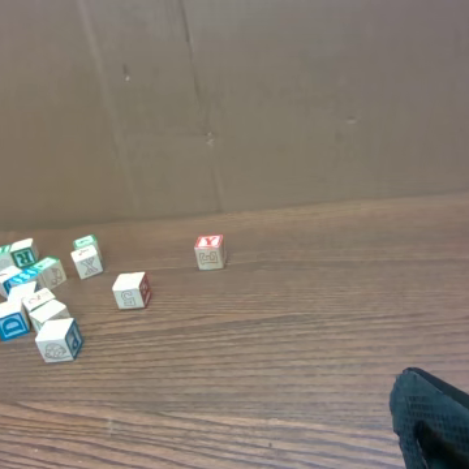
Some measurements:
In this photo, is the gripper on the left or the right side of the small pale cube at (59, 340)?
Right.
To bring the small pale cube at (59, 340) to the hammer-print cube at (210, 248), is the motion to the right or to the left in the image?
Right.
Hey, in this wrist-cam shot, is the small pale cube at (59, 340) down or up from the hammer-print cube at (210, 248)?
Down.
